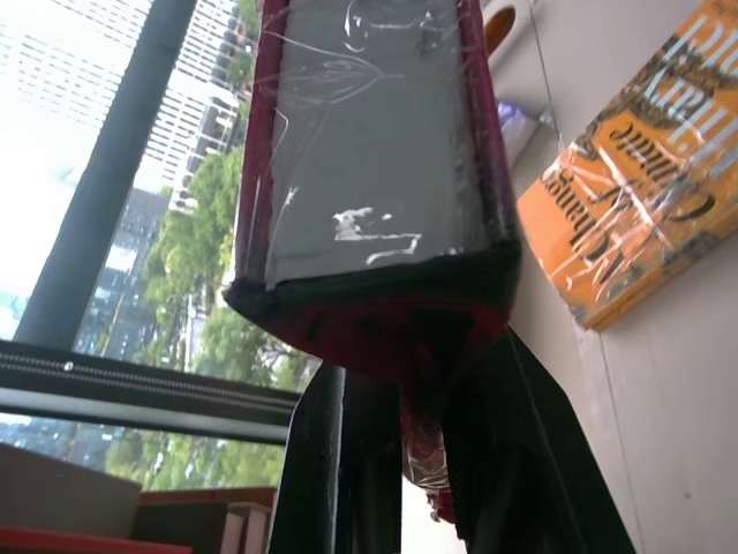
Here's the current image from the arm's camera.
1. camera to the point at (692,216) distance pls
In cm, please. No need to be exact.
It's about 26 centimetres away.
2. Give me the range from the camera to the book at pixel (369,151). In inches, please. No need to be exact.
2 inches.
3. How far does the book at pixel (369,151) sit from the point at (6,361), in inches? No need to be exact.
Approximately 32 inches.
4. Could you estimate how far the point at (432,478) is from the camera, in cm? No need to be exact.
10 centimetres.
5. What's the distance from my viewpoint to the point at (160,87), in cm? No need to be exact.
Roughly 90 centimetres.
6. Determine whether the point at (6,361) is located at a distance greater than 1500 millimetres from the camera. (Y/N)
N
